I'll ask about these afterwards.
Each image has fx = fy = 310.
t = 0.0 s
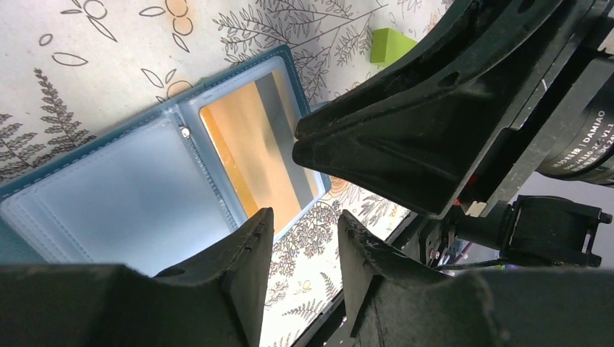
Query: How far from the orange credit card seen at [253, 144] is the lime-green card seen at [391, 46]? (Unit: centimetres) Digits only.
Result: 14.0
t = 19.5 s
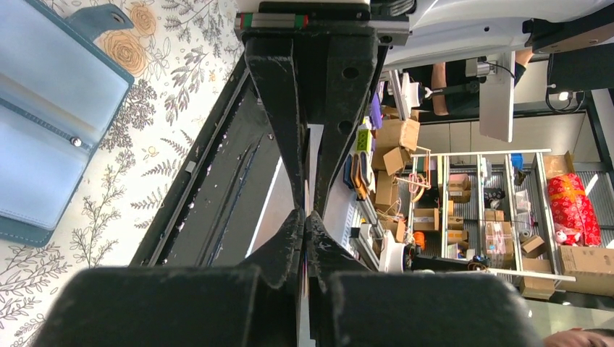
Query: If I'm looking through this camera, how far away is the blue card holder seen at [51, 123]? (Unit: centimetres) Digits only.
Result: 22.0
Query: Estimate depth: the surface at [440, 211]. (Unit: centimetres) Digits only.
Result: 367.2
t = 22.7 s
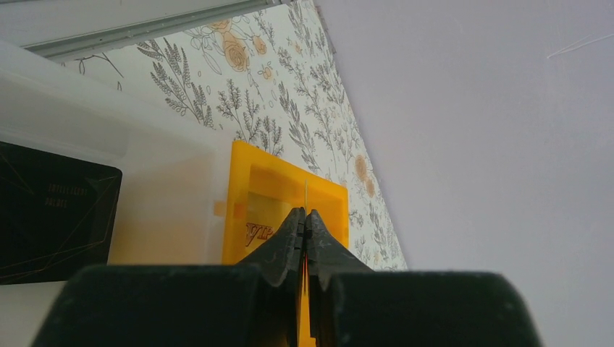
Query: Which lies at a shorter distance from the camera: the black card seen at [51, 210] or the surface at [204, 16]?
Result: black card seen at [51, 210]
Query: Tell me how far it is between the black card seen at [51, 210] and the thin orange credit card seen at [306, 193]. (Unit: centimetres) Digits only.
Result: 13.4
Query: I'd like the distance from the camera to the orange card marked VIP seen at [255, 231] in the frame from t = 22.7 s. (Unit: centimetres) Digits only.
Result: 20.9
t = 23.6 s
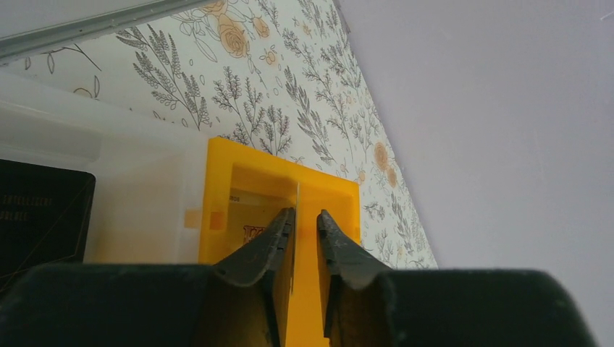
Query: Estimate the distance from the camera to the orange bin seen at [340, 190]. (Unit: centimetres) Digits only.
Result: 19.7
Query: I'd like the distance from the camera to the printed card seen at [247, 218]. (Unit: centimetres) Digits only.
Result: 18.7
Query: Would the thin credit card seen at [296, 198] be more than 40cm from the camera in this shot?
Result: No.
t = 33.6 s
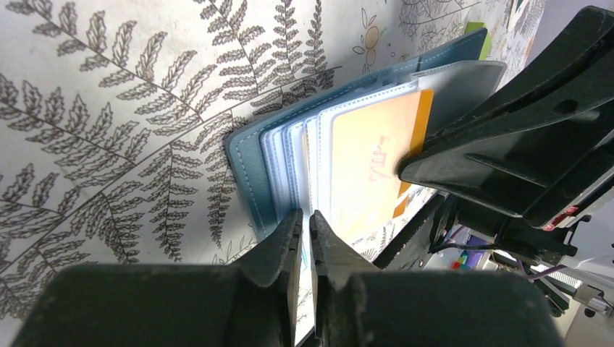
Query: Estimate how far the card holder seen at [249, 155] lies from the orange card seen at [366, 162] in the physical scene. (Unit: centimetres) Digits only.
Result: 6.2
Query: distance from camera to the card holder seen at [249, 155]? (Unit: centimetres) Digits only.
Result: 11.7
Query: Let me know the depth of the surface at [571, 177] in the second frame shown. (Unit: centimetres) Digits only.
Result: 334.2
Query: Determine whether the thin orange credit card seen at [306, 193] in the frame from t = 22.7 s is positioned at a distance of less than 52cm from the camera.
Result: Yes.
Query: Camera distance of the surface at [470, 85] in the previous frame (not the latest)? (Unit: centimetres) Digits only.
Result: 36.5
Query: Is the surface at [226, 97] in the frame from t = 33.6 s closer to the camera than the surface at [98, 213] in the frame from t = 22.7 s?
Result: Yes.
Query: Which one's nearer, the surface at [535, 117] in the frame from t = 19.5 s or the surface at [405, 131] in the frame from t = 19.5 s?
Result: surface at [405, 131] in the frame from t = 19.5 s
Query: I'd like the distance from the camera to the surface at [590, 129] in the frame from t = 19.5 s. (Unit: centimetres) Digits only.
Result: 371.1
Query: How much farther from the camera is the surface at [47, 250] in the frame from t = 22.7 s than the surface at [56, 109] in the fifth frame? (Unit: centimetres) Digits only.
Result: 5.6
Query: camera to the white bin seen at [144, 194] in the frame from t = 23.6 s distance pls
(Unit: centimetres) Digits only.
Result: 12.7
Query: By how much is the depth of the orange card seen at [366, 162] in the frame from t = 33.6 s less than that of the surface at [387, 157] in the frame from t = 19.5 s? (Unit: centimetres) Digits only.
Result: 311.6
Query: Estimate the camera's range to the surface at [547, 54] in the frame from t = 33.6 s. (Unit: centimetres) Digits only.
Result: 15.7
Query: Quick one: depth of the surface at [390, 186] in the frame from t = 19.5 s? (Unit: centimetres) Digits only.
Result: 326.5
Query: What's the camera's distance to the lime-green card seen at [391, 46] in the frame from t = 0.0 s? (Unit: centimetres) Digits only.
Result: 23.1
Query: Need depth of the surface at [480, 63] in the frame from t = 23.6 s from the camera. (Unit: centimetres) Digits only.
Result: 34.7
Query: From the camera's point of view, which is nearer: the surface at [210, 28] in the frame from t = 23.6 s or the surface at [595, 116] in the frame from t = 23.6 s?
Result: surface at [210, 28] in the frame from t = 23.6 s
